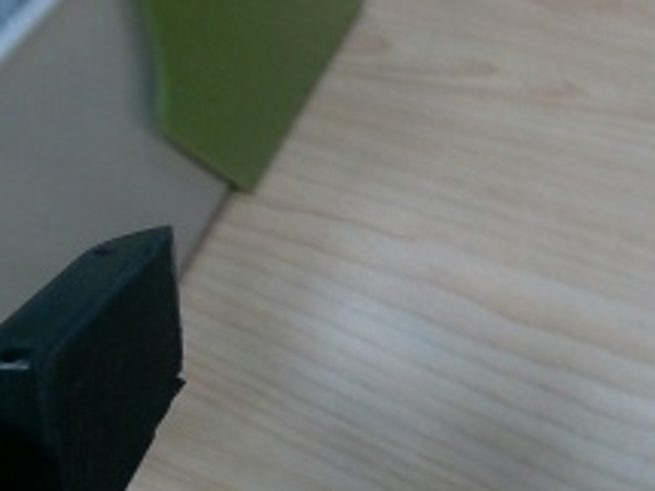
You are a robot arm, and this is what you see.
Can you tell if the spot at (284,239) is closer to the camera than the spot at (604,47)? yes
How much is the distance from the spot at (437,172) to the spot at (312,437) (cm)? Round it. roughly 11 centimeters
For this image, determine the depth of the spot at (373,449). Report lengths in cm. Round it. roughly 20 centimeters
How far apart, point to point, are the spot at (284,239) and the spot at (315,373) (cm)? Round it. roughly 5 centimeters
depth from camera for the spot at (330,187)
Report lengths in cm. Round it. roughly 25 centimeters
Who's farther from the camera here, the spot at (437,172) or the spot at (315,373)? the spot at (437,172)
